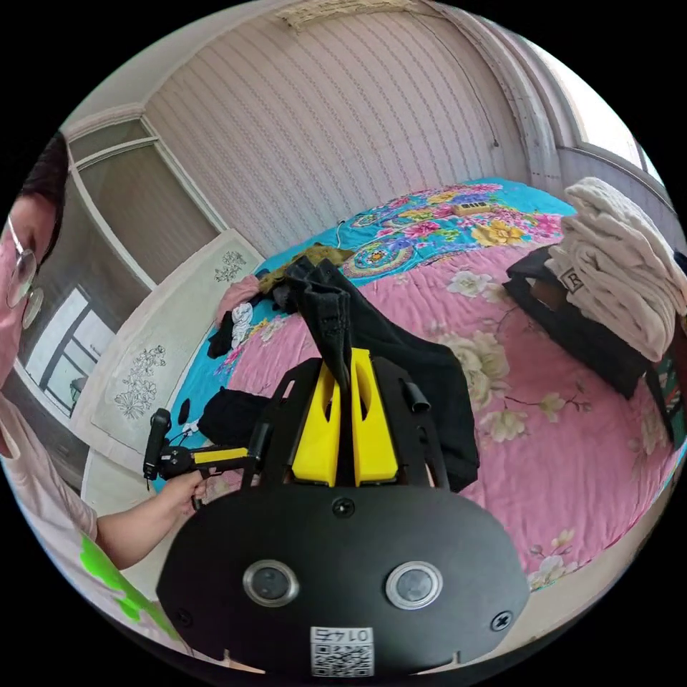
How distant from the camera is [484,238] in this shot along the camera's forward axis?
22.61 inches

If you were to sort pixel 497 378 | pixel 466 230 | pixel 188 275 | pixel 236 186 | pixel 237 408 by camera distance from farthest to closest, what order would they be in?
1. pixel 236 186
2. pixel 188 275
3. pixel 466 230
4. pixel 237 408
5. pixel 497 378

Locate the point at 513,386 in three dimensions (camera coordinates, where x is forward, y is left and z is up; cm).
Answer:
(28.5, -31.8, -6.8)

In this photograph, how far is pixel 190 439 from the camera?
0.630 m

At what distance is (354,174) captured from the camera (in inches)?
48.09

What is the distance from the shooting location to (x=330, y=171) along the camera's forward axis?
3.978 ft

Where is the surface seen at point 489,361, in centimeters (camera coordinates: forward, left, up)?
(34.1, -29.9, -2.4)

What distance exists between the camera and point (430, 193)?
3.630 ft

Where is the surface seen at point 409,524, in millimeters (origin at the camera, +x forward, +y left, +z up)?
(38, -18, -46)

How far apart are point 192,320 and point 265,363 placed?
32.31 inches

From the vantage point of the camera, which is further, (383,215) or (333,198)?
(333,198)

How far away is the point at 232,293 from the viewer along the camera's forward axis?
109.2 cm

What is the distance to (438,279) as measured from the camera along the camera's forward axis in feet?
1.787

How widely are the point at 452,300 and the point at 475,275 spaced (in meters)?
0.131

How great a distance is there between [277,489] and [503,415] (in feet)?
1.242

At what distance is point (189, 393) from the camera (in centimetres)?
86.6

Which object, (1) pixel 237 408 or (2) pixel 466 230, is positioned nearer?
(1) pixel 237 408

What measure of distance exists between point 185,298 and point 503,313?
5.178ft

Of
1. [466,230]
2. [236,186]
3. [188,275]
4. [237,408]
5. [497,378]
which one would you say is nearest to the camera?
[497,378]

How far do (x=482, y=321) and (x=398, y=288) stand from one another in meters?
0.288

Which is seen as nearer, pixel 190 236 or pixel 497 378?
pixel 497 378

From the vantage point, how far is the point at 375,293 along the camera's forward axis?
0.642 metres

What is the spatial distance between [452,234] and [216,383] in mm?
1198
